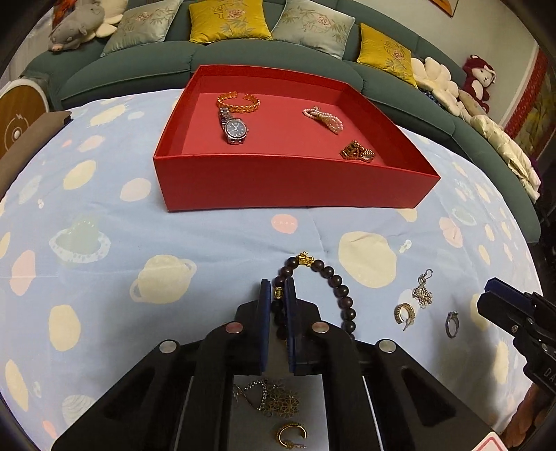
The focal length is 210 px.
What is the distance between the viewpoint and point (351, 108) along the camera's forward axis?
0.283 m

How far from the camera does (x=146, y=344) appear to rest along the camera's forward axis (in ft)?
0.299

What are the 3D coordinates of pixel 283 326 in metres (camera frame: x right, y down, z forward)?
(0.002, 0.053, 0.114)

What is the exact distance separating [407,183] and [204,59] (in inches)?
32.26

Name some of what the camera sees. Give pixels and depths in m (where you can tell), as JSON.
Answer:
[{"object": "red cardboard tray", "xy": [288, 189], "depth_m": 0.146}, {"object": "dark wooden bead bracelet", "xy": [335, 283]}]

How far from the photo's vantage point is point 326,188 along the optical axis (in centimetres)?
15.2

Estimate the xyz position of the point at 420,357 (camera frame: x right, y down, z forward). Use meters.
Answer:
(0.104, 0.092, 0.114)

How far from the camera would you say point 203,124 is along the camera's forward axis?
0.687 feet

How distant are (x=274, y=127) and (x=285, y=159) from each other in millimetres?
135

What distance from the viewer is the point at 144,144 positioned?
0.587 ft

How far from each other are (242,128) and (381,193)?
0.147 m

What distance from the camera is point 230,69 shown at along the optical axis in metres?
0.238

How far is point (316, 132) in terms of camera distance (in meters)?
0.245

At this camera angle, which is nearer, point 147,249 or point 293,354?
point 293,354

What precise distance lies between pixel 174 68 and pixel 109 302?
0.848 meters

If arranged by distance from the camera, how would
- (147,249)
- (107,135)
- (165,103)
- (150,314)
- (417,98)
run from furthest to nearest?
1. (417,98)
2. (165,103)
3. (107,135)
4. (147,249)
5. (150,314)

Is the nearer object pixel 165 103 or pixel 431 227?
pixel 431 227

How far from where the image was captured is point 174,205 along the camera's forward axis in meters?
0.136
